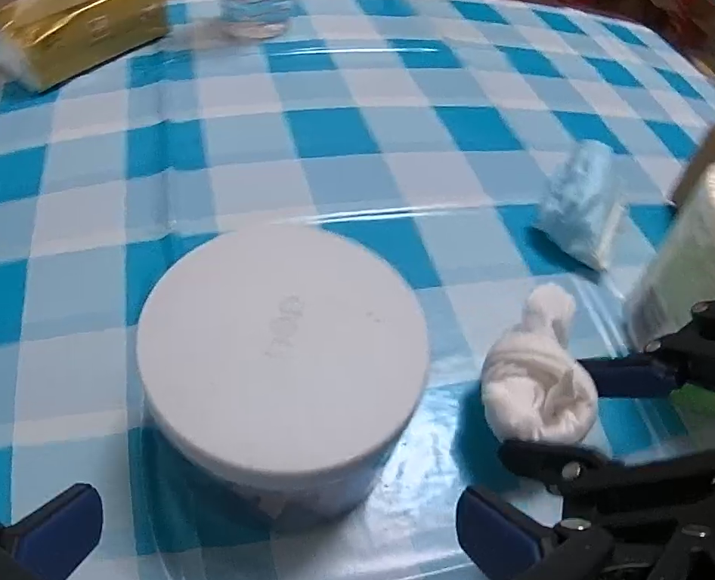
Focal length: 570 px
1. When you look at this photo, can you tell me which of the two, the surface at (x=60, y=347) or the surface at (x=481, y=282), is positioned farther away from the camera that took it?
the surface at (x=481, y=282)
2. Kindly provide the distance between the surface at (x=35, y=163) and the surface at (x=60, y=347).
about 16.0 centimetres
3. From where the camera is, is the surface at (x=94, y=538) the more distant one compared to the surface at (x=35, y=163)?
no
